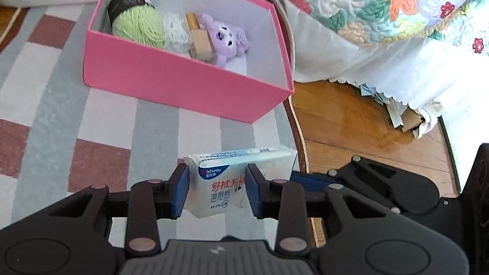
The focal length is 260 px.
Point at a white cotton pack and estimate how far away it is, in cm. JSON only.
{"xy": [216, 190], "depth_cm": 14.6}
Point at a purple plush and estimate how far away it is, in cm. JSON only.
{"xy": [229, 41], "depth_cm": 45.2}
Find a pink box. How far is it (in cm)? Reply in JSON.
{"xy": [118, 65], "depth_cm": 29.2}
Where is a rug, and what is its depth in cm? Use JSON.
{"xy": [36, 135], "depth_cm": 25.7}
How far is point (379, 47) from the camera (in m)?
0.508
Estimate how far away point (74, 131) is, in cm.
28.5
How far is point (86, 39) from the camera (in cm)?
25.0
